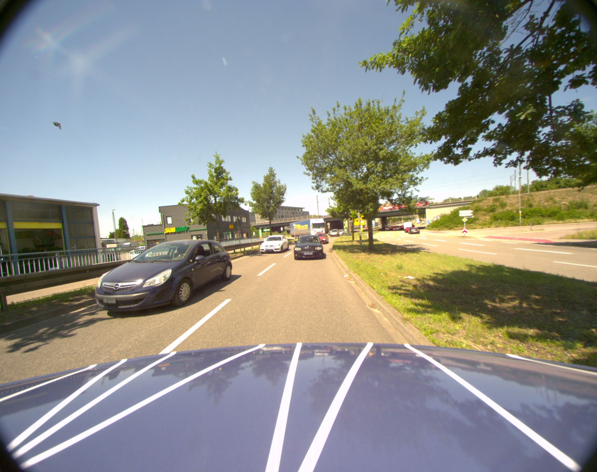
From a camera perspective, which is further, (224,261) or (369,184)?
(369,184)

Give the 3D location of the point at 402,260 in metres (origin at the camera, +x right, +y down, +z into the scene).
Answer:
(4.87, 1.03, 9.97)

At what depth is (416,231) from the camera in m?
43.6

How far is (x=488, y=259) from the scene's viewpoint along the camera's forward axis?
32.4ft

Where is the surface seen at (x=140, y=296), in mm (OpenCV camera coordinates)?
(-3072, 1129, 4054)

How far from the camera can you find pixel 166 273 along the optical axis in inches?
181

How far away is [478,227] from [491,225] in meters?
2.04

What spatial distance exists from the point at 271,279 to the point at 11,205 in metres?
20.5

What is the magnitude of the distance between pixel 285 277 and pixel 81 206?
71.0ft

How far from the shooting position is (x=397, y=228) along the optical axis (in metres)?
68.9

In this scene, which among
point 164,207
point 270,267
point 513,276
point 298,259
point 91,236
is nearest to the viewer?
point 513,276

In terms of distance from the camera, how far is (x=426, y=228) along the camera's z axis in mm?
57858

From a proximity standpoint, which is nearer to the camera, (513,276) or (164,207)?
(513,276)

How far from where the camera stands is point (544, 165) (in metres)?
3.87

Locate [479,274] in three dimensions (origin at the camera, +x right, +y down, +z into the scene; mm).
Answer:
(5542, 1119, 6463)

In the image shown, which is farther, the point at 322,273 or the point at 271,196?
the point at 271,196

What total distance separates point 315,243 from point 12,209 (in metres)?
21.2

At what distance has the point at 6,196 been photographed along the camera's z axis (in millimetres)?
13865

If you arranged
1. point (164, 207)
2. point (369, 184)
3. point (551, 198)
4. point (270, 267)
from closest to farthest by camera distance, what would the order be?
point (369, 184)
point (270, 267)
point (164, 207)
point (551, 198)

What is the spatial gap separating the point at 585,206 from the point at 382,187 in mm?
54376

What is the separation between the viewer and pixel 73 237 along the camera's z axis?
65.9 ft

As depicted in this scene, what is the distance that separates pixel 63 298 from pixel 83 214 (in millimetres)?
20301

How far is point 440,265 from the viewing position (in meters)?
8.19
